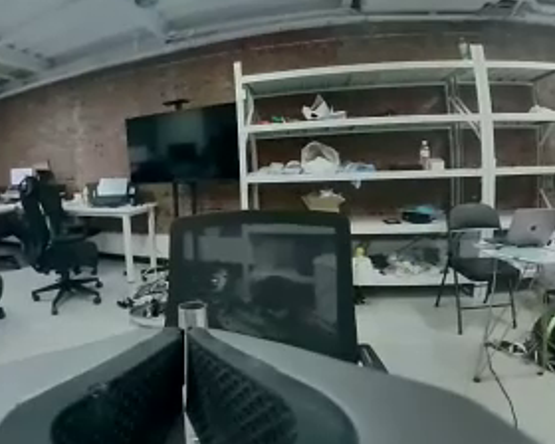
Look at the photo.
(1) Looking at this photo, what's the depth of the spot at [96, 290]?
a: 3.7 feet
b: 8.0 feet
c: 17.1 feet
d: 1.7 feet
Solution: b: 8.0 feet
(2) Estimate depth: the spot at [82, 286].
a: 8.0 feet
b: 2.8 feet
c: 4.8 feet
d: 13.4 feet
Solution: a: 8.0 feet
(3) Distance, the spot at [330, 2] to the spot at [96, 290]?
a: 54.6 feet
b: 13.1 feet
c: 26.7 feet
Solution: b: 13.1 feet
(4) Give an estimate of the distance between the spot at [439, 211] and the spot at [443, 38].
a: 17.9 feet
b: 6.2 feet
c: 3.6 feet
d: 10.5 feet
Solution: b: 6.2 feet
